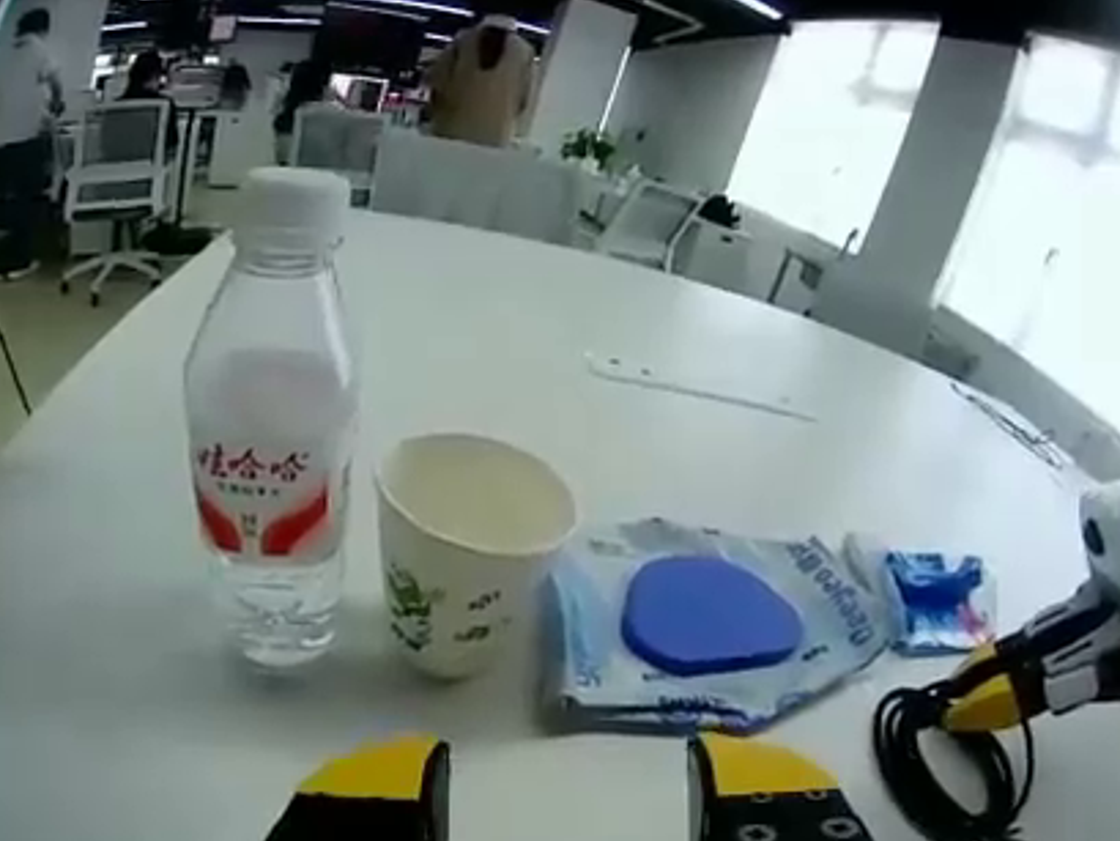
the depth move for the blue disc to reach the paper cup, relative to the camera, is closer
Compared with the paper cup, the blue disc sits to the right in the photo.
